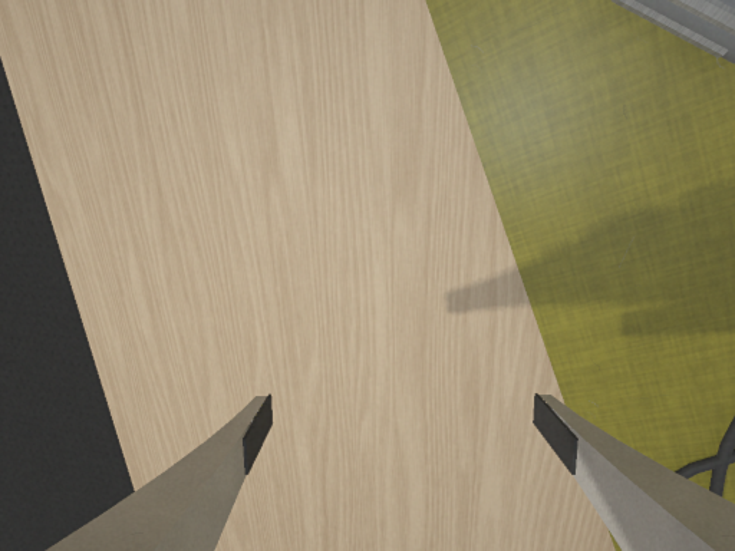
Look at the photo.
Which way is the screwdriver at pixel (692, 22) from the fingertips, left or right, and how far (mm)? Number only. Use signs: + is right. 106
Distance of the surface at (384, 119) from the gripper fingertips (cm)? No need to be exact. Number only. 14
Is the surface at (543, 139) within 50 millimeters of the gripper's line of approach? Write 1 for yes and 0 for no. 0
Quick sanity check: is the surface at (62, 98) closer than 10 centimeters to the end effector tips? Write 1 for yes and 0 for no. 0
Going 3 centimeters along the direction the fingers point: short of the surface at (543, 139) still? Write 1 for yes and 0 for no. 1
